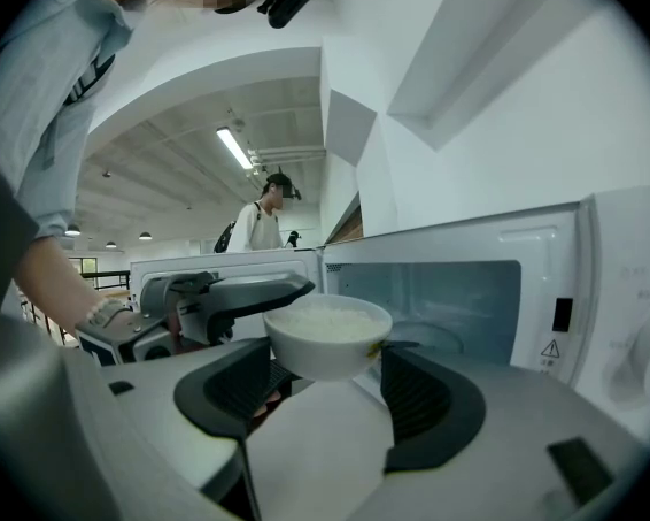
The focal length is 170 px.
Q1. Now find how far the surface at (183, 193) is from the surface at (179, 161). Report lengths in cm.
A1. 138.8

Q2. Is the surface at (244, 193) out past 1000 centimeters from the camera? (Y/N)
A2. N

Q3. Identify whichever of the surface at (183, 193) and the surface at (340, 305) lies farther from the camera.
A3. surface at (183, 193)

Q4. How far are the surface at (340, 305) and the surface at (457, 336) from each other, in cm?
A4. 30.6

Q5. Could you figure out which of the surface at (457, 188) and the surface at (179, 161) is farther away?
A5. surface at (179, 161)

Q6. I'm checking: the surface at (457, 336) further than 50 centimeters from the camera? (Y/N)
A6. N

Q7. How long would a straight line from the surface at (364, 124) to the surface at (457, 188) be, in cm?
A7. 41.1

